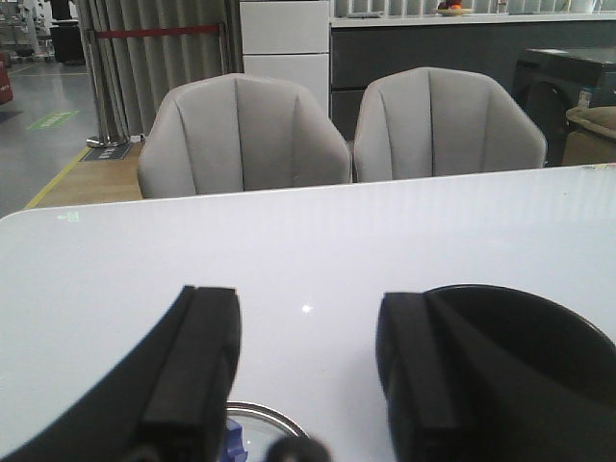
The depth at the spot at pixel (x=186, y=328) is 9.5 cm.
Of the spot at pixel (x=472, y=267) and the spot at pixel (x=575, y=205), the one nearer the lens is the spot at pixel (x=472, y=267).
The distance from the spot at pixel (x=489, y=121) to the spot at pixel (x=452, y=128) is 8.9 cm.
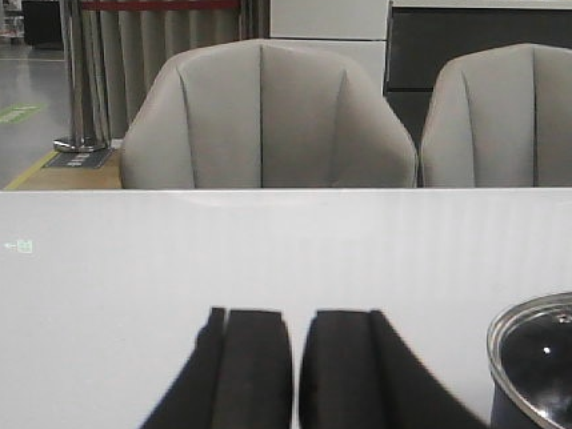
The depth at the spot at pixel (x=399, y=360) is 9.6 cm.
Of the spot at pixel (x=238, y=68) and the spot at pixel (x=118, y=335), the one nearer the lens is the spot at pixel (x=118, y=335).
The distance from the spot at pixel (x=118, y=335) to the spot at pixel (x=504, y=65) is 92.8 cm.
